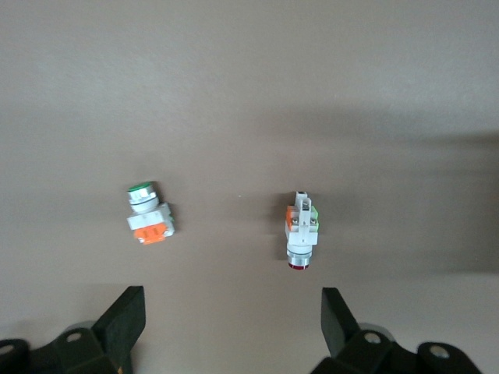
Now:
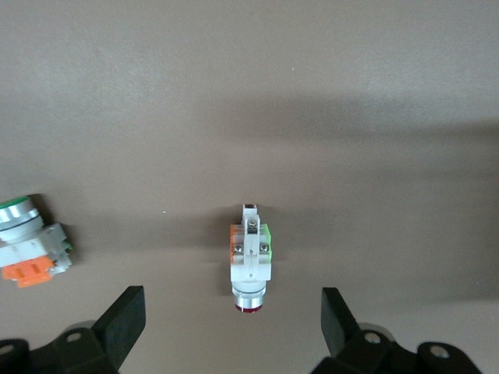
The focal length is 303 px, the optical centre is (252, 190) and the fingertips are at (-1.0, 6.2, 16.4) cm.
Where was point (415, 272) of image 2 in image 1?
[425, 248]
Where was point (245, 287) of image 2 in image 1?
[298, 250]
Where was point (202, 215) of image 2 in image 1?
[266, 199]
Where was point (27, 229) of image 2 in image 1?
[151, 204]
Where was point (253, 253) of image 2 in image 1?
[305, 224]
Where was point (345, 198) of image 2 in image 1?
[370, 188]
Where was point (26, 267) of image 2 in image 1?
[149, 230]
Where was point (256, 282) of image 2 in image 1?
[306, 246]
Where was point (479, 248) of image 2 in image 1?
[477, 231]
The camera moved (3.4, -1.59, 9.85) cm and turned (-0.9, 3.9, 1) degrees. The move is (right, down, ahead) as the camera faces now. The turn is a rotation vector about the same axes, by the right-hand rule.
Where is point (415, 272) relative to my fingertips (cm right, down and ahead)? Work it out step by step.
In image 1: (425, 248)
Lens distortion: small
With the camera's turn undone = (425, 248) rotated by (0.9, -3.9, -1) degrees = (399, 238)
Parallax in y = 238 - 272 = -34 px
Pixels from centre = 238 - 190 = 48 px
Depth = (focal length · move down - pixels from centre · move ahead) / parallax = (303 · (-1.59) - 48 · 9.85) / (-34) = (-481.77 - 472.8) / (-34) = -954.57 / (-34) = 28.1 cm
Right of the camera ≈ 15.4 cm
Down from the camera ≈ 7.7 cm
Offset = (right, down, depth) - fingertips = (15.4, 7.7, 28.1) - (-1.0, 6.2, 16.4) = (16.4, 1.5, 11.7) cm
Would closing now pinch that exact spot? no
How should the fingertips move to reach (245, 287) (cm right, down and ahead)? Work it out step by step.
In image 1: (298, 250)
Lens distortion: small
With the camera's turn undone = (298, 250) rotated by (0.9, -3.9, -1) degrees = (278, 244)
Parallax in y = 244 - 287 = -43 px
Pixels from centre = 244 - 190 = 54 px
Depth = (focal length · move down - pixels from centre · move ahead) / parallax = (303 · (-1.59) - 54 · 9.85) / (-43) = (-481.77 - 531.9) / (-43) = -1013.67 / (-43) = 23.6 cm
Right of the camera = (x - centre x) · depth / focal length = (245 - 252) · 23.6 / 303 = -0.5 cm
Down from the camera = (y - centre y) · depth / focal length = (287 - 190) · 23.6 / 303 = 7.6 cm
Offset = (right, down, depth) - fingertips = (-0.5, 7.6, 23.6) - (-1.0, 6.2, 16.4) = (0.5, 1.4, 7.2) cm
Would closing now pinch that exact spot? no
